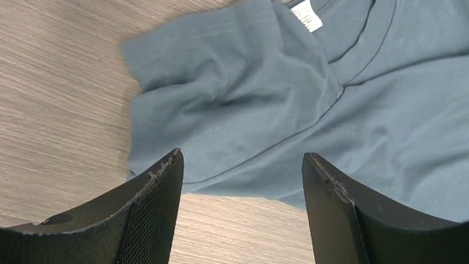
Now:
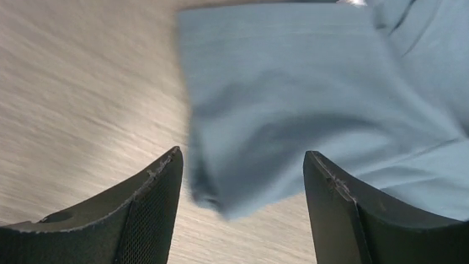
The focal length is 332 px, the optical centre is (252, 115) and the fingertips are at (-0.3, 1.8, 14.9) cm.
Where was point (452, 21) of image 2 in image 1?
[413, 18]
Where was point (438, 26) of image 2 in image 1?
[400, 25]
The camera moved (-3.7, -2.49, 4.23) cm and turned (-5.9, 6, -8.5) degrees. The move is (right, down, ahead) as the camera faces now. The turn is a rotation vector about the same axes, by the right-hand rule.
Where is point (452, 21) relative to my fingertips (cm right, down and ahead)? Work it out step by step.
In image 1: (413, 18)
Lens distortion: small
Corrected for the turn = (413, 18) rotated by (5.9, -6, 8.5) degrees = (391, 8)
Shift in x = 391 − 452 = -61 px
Pixels from centre = 391 − 252 = 139 px
Depth = (focal length × move right − pixels from centre × move ahead) ÷ shift = (332 × (-3.7) − 139 × 4.23) ÷ (-61) = (-1228.4 − 587.97) ÷ (-61) = -1816.37 ÷ (-61) = 29.8 cm
Right of the camera ≈ 18.2 cm
Down from the camera ≈ -8.6 cm
Offset = (right, down, depth) − fingertips = (18.2, -8.6, 29.8) − (-0.3, 1.8, 14.9) = (18.5, -10.4, 14.9) cm
Between the fingers? no
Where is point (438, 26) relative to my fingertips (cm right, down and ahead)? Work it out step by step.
In image 1: (400, 25)
Lens distortion: small
Corrected for the turn = (400, 25) rotated by (5.9, -6, 8.5) degrees = (378, 12)
Shift in x = 378 − 438 = -60 px
Pixels from centre = 378 − 252 = 126 px
Depth = (focal length × move right − pixels from centre × move ahead) ÷ shift = (332 × (-3.7) − 126 × 4.23) ÷ (-60) = (-1228.4 − 532.98) ÷ (-60) = -1761.38 ÷ (-60) = 29.4 cm
Right of the camera ≈ 16.7 cm
Down from the camera ≈ -8.0 cm
Offset = (right, down, depth) − fingertips = (16.7, -8.0, 29.4) − (-0.3, 1.8, 14.9) = (17.0, -9.8, 14.5) cm
Between the fingers? no
